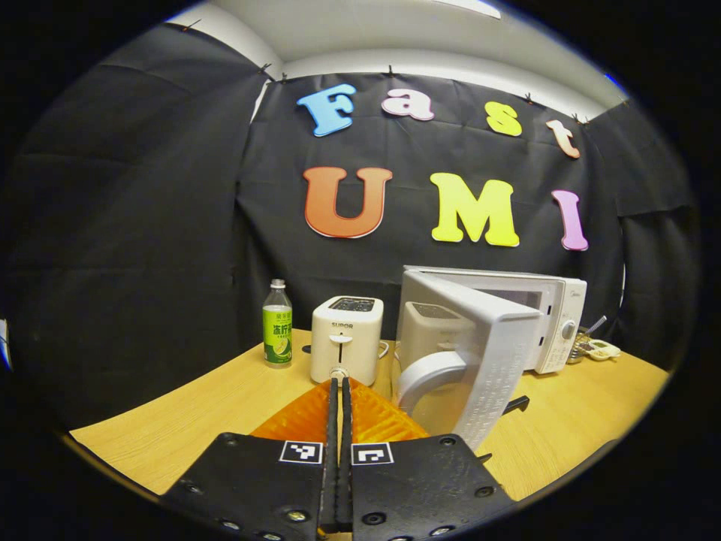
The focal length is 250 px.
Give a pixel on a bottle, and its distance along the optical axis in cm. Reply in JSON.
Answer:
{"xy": [277, 324], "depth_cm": 41.3}

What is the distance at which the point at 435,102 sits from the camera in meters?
0.769

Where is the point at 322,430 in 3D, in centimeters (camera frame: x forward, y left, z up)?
(8.3, 1.6, -8.0)

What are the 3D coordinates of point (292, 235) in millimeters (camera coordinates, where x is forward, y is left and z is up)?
(790, 232, 136)

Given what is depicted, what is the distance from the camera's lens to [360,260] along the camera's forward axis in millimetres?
777

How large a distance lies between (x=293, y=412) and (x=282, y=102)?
4.055 ft

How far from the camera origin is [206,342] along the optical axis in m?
0.666

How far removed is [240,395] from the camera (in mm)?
301

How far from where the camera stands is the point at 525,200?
0.735 meters

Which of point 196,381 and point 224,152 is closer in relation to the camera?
point 196,381

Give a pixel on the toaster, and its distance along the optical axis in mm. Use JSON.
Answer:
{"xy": [347, 338], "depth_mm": 358}

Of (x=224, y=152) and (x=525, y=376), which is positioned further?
(x=224, y=152)

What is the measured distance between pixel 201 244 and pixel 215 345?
398mm

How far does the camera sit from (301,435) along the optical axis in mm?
77

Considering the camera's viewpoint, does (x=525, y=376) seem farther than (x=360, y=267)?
No

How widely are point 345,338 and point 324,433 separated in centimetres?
28.1

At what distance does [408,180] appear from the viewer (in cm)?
78.2

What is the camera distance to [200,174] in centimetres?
61.6

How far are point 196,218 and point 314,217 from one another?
0.405 m

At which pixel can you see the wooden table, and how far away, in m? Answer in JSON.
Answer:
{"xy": [210, 405], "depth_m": 0.253}

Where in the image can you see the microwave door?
(473, 353)
